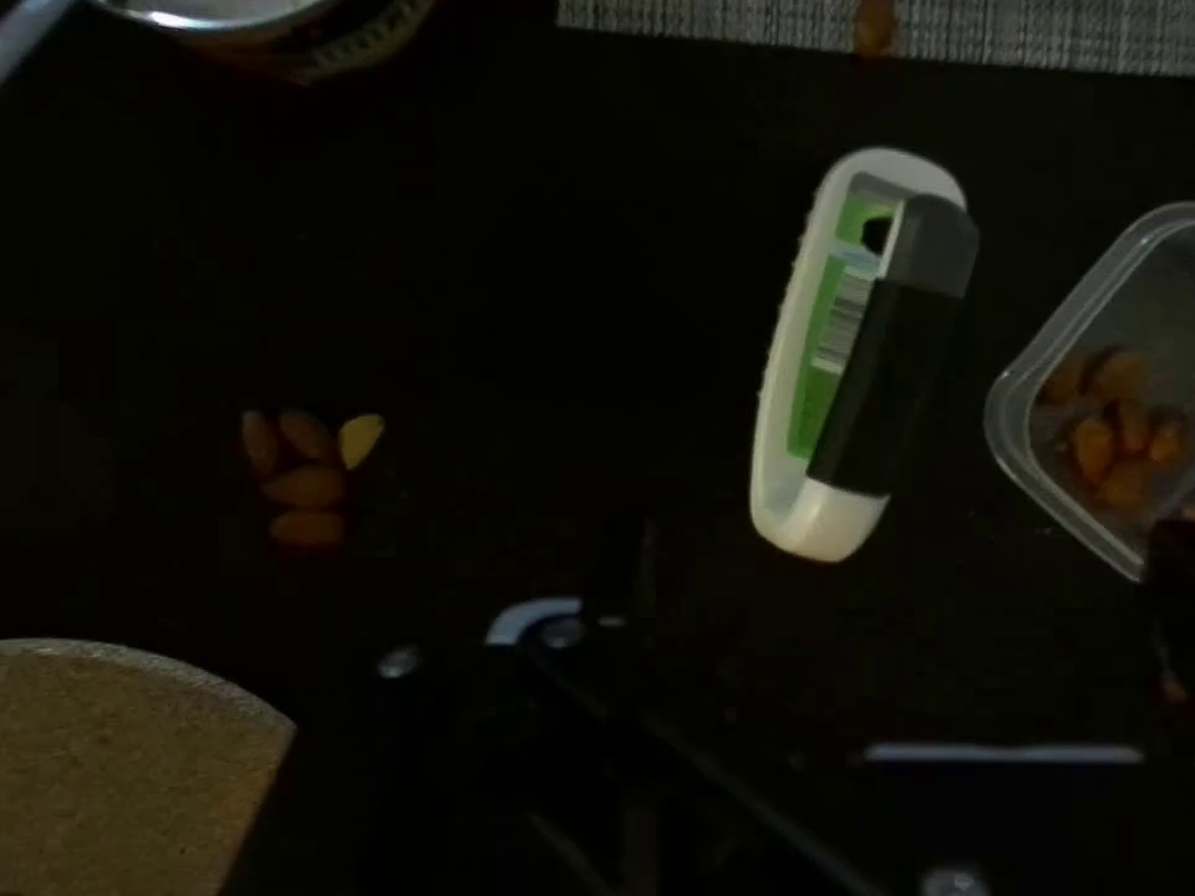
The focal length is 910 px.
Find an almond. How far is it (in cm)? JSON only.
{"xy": [309, 487], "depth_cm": 24.5}
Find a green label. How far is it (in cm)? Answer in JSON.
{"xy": [850, 259], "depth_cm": 22.4}
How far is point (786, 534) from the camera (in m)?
0.217
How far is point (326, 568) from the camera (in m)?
0.252
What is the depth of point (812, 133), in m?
0.247
